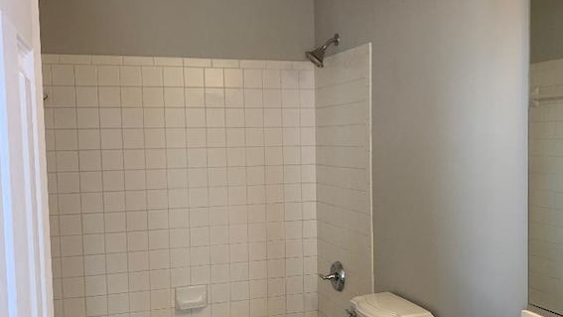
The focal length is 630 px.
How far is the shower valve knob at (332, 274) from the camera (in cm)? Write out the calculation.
Edge pixels: (329, 269), (344, 287)
True size: about 13.0 cm
Size in the image = sqrt((344 - 329)^2 + (287 - 269)^2) = 23 px
Distance = focal length * true size / size in the image = 630 * 13.0 / 23 = 356.1 cm
